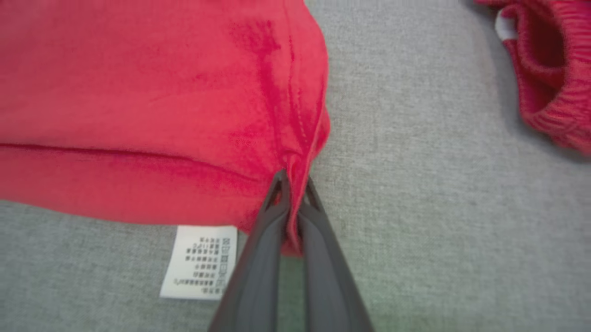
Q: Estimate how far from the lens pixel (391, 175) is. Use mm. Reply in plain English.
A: Around 100 millimeters.
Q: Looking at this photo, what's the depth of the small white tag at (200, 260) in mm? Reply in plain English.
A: Somewhere near 89 millimeters.
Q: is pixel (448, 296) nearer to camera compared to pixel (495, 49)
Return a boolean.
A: True
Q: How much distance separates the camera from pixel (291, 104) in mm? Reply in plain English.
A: 99 millimeters or so.
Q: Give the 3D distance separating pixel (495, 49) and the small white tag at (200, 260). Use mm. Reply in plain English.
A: Roughly 195 millimeters.
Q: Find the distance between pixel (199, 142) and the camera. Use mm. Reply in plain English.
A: The depth is 97 millimeters.
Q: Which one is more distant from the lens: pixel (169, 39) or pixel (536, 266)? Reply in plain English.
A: Pixel (169, 39) is farther.
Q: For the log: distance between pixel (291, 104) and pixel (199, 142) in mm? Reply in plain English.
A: Approximately 43 millimeters.
